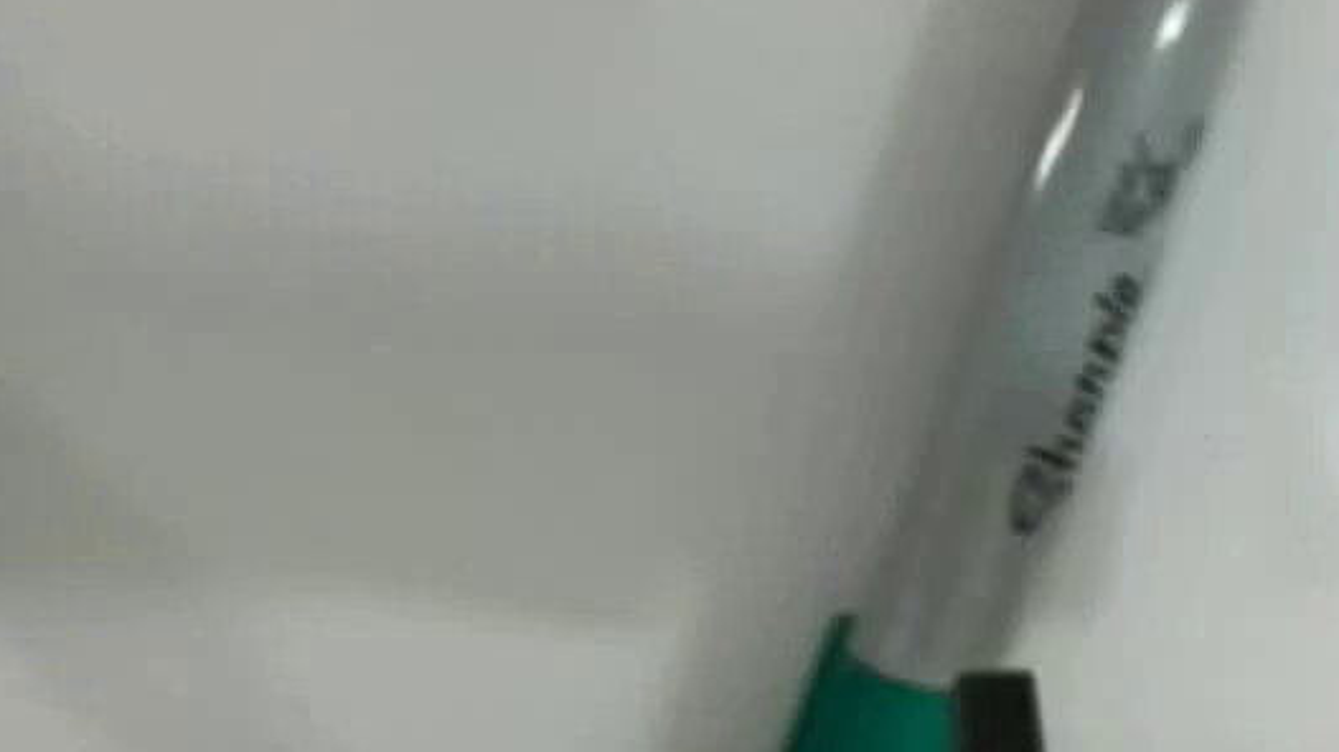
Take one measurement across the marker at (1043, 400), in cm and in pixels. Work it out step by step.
Real span ≈ 1.5 cm
Edge pixels: (962, 369), (1099, 422)
Apparent span = √((1099 − 962)² + (422 − 369)²) = 147 px
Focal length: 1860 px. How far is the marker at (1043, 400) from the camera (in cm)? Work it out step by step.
Depth = focal length × real span / apparent span = 1860 × 1.5 / 147 = 19.0 cm
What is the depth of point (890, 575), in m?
0.196
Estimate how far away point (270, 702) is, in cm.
20.3
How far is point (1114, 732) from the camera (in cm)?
20.9
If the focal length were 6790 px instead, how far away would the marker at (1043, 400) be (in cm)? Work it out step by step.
Depth = focal length × real span / apparent span = 6790 × 1.5 / 147 = 69.3 cm
